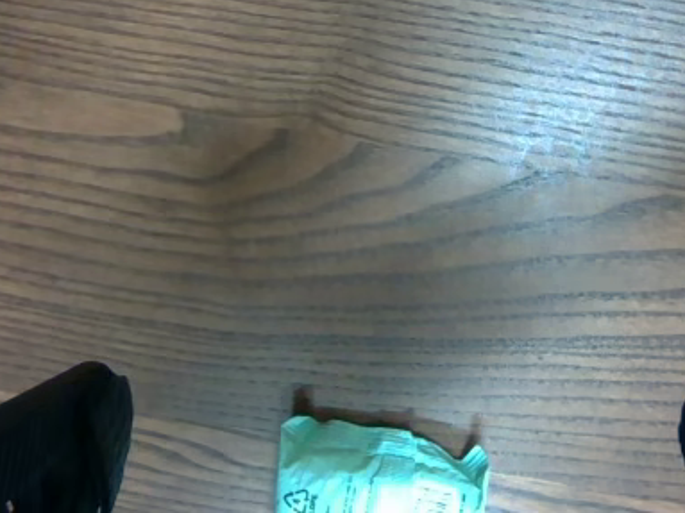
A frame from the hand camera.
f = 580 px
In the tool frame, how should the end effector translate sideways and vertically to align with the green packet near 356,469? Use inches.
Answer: 0.5 in to the left and 4.3 in down
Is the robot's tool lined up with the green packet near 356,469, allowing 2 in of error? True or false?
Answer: False
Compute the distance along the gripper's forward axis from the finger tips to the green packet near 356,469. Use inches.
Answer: About 2.9 in
